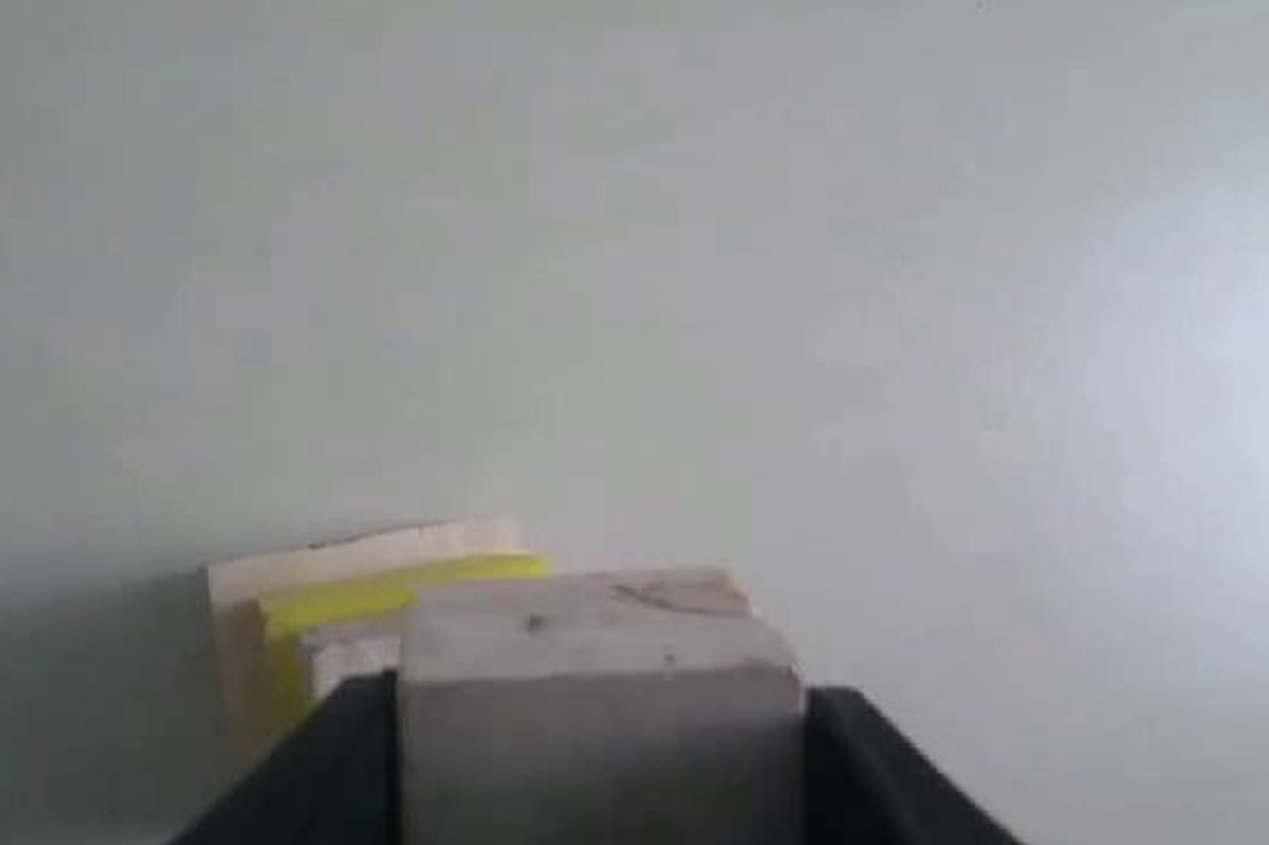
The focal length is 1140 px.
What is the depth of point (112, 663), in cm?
34.6
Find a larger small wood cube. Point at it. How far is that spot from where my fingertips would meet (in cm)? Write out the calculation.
Where the fingertips would meet: at (616, 766), depth ≈ 12.0 cm
Larger small wood cube: at (600, 723), depth ≈ 10.7 cm
Ahead = object depth - fingertip depth = 10.7 - 12.0 = -1.3 cm
Right of the fingertips ≈ -0.2 cm
Down from the fingertips ≈ -0.7 cm
Total distance = √(ahead² + right² + down²) = √((-1.3)² + (-0.2)² + (-0.7)²) = 1.5 cm
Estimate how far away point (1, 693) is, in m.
0.337
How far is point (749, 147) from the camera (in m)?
0.422
